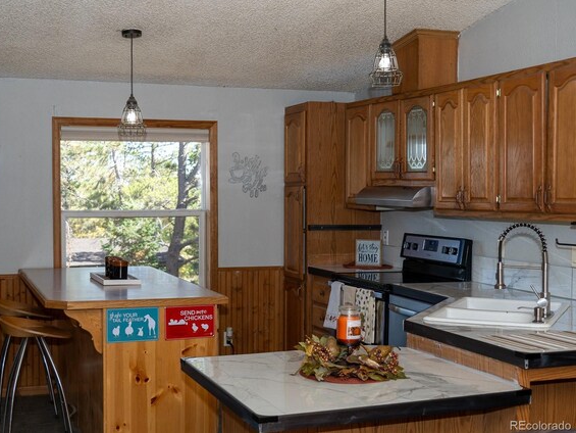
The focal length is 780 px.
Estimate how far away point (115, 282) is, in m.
4.59
